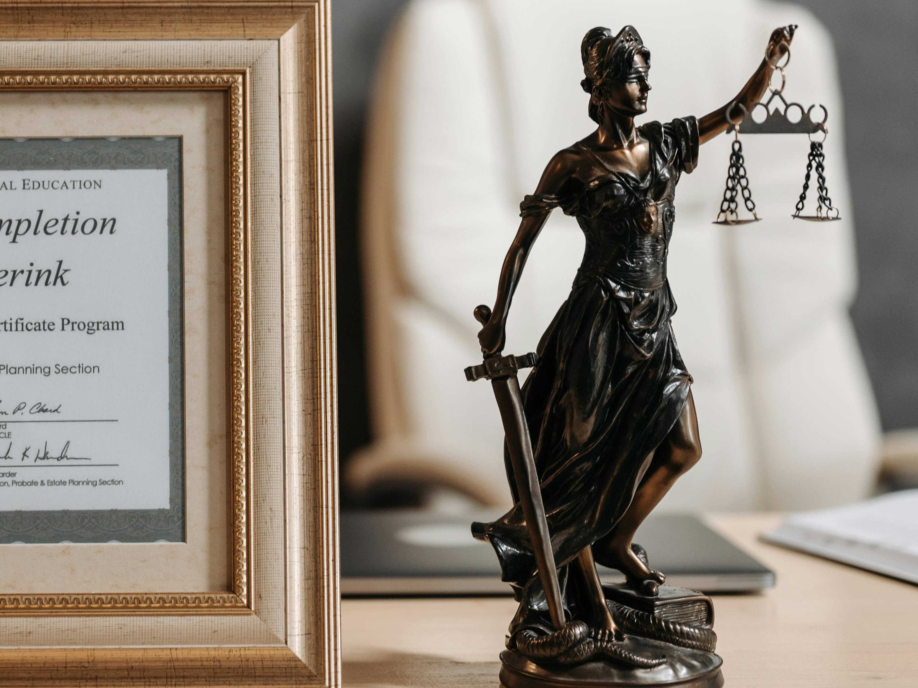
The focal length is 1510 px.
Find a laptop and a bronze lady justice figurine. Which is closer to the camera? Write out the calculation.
Laptop: at (476, 563), depth ≈ 101.5 cm
Bronze lady justice figurine: at (609, 402), depth ≈ 77.4 cm
Comparison: 77.4 < 101.5
Answer: bronze lady justice figurine
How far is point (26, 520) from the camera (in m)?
0.775
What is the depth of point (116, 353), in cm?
79.3
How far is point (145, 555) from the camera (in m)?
0.768
